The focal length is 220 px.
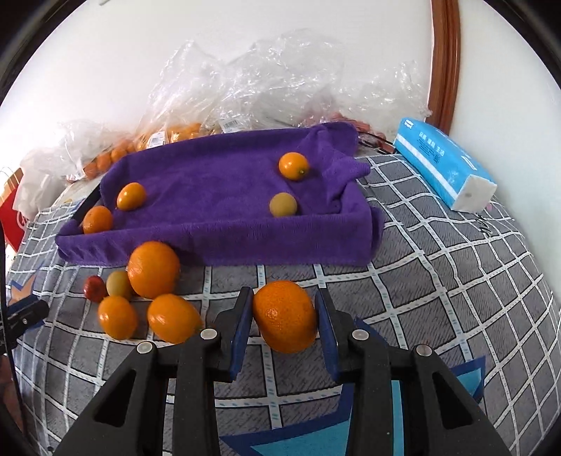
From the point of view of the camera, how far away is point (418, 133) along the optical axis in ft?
0.75

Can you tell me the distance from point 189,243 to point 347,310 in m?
0.12

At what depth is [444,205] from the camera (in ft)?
0.65

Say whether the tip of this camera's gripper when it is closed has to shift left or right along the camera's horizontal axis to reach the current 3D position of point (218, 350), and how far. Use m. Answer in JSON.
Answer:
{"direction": "left", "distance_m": 0.026}

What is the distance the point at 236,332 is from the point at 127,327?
0.309 feet

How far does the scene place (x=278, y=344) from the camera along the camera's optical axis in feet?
0.33

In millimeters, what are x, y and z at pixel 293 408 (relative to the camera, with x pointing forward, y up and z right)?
(90, -91, 5)

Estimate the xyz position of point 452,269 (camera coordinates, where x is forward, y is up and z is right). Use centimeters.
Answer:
(14.0, -2.5, 14.1)

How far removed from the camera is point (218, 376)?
0.06m

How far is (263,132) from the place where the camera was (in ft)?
0.93

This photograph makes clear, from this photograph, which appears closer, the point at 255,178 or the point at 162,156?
the point at 255,178

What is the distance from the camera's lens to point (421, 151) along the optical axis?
0.755 feet

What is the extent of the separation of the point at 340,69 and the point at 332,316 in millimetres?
310

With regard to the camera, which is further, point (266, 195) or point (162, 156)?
point (162, 156)

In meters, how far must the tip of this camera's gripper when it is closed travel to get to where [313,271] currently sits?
0.04

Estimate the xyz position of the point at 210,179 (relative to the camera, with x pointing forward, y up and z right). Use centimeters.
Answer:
(24.9, 7.3, -9.1)

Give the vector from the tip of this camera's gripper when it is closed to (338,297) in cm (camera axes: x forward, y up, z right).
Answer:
(1.2, -0.3, 3.5)

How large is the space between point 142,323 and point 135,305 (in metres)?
0.02

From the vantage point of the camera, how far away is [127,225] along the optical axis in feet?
0.64

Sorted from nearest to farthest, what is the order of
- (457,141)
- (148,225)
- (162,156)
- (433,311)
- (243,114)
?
(433,311)
(148,225)
(162,156)
(243,114)
(457,141)

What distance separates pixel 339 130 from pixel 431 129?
140mm

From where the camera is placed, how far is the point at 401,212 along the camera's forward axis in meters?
0.20

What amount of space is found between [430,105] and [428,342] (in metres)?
0.56

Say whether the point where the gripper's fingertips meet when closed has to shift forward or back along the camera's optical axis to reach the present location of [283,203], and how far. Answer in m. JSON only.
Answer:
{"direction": "forward", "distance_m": 0.052}

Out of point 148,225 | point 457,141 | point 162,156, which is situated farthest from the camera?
point 457,141

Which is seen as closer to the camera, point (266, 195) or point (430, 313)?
point (430, 313)

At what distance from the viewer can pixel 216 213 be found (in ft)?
0.66
